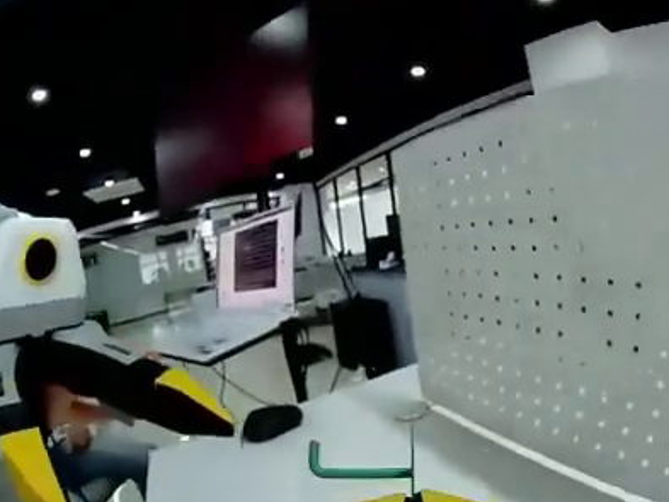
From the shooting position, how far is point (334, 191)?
6.353 m

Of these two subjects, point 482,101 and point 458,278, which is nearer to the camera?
point 458,278

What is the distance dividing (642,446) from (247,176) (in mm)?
772

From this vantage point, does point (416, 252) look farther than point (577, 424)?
Yes

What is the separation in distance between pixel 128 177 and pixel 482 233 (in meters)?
5.545

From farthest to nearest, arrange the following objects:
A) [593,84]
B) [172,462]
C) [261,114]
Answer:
[261,114] > [172,462] > [593,84]

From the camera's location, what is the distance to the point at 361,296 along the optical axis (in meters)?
2.823

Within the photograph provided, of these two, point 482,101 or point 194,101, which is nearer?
point 194,101

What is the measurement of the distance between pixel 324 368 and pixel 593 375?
2.888 m

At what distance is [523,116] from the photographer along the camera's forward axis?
0.919 feet

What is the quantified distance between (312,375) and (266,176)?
95.02 inches

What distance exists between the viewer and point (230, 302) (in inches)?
37.19

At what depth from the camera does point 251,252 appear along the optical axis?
89.6 centimetres

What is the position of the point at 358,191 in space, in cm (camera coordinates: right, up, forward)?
(36.3, 97.9, 586.2)

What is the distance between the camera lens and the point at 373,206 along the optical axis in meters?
5.528

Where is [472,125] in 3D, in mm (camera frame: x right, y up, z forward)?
(134, 137, 341)

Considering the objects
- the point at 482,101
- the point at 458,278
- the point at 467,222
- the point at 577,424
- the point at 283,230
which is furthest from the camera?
the point at 482,101

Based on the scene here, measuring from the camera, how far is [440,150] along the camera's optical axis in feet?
1.293

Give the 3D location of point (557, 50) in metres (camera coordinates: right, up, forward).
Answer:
(1.580, 1.714, 2.130)

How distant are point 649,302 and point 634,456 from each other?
14.1cm

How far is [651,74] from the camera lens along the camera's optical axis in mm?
161

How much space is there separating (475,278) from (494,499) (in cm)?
23.3

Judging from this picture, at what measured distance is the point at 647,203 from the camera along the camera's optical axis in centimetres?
18.4
